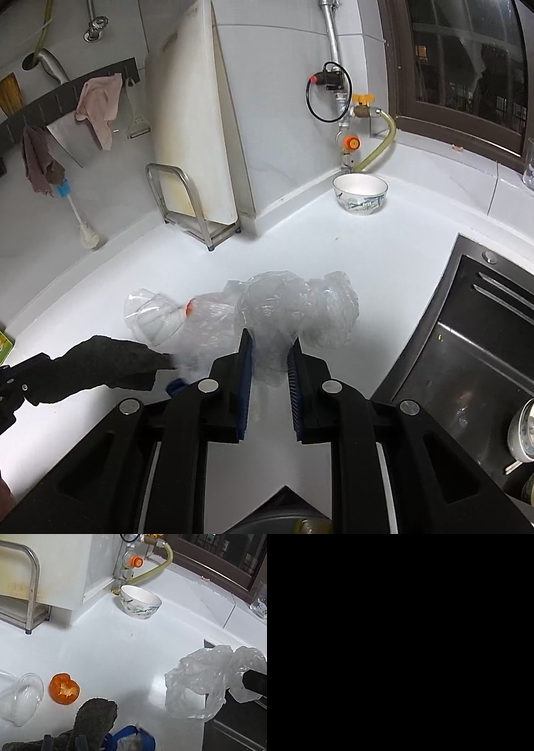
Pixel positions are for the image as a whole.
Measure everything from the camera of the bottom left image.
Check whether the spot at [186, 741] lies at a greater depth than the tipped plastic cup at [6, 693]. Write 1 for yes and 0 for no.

1

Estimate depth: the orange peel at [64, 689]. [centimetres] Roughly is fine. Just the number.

32

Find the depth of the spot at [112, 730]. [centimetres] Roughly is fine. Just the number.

32

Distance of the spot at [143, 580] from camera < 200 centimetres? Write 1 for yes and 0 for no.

1

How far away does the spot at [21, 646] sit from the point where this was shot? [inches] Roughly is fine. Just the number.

15

